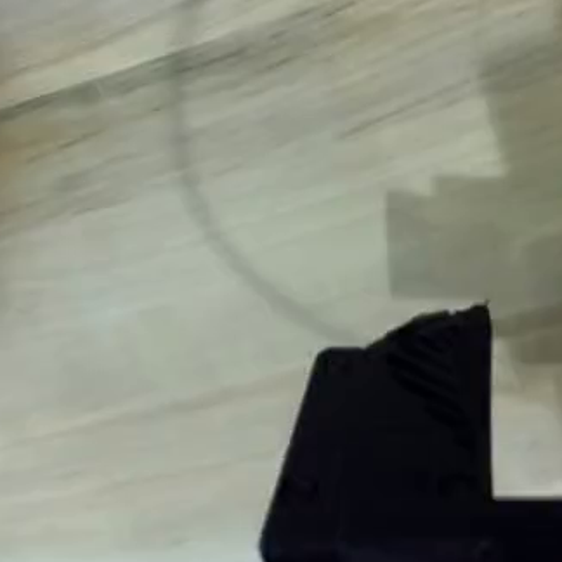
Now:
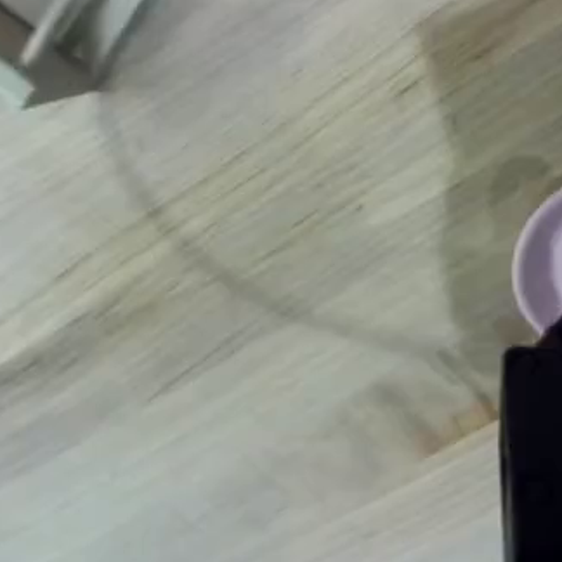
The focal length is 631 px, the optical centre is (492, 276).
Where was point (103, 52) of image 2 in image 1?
out of view
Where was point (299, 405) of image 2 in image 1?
[495, 190]
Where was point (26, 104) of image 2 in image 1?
out of view
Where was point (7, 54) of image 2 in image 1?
out of view
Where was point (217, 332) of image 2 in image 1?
[445, 75]
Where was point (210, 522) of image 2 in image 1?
[346, 304]
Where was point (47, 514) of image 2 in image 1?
[178, 241]
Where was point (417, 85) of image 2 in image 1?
out of view
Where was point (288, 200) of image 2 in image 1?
out of view
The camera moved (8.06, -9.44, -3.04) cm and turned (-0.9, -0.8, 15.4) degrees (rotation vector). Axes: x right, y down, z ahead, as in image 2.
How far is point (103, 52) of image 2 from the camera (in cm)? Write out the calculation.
Same point in image 1: out of view, so can't triangulate
Depth by eye ≈ 21.1 cm
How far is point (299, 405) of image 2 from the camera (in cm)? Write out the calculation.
Same point in image 1: (495, 190)
Lens distortion: small
Corrected for the turn = (495, 190) rotated by (0.9, 0.8, -15.4) degrees = (479, 181)
Parallax in y = 181 - 405 = -224 px
Pixels from centre = 181 - 276 = -95 px
Depth = (focal length × move down - pixels from centre × move ahead) / parallax = (631 × (-9.44) - (-95) × (-3.04)) / (-224) = (-5956.64 - 288.8) / (-224) = -6245.44 / (-224) = 27.9 cm
